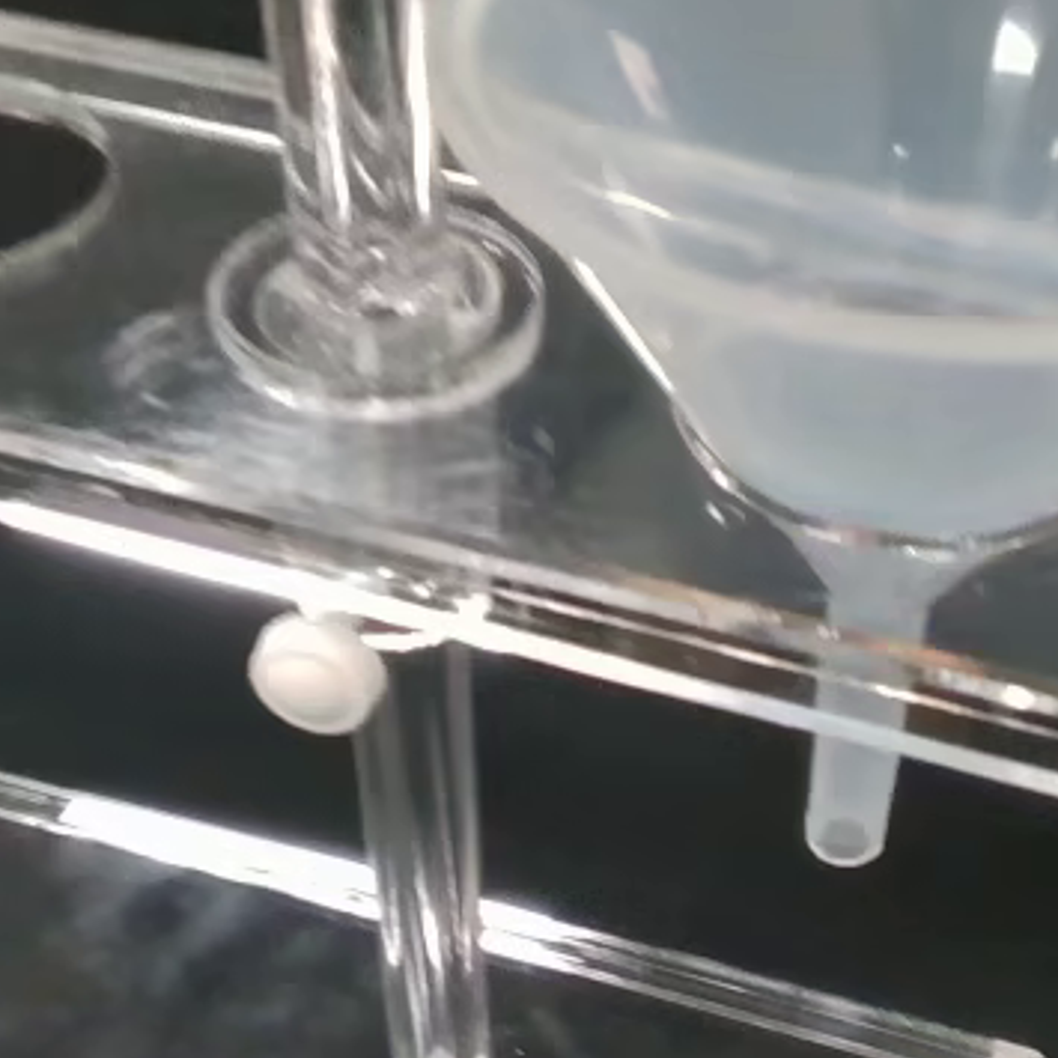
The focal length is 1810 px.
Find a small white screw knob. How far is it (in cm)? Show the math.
Position in the image: (320, 678)
Edge pixels: (257, 643), (377, 703)
Apparent span = √((377 - 257)² + (703 - 643)²) = 134 px
Physical span ≈ 1.4 cm
Depth = focal length · physical span / apparent span = 1810 · 1.4 / 134 = 18.9 cm
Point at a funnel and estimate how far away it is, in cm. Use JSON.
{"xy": [943, 216], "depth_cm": 19.2}
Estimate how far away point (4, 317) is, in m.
0.19
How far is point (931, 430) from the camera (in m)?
0.14
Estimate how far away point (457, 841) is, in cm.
25.4
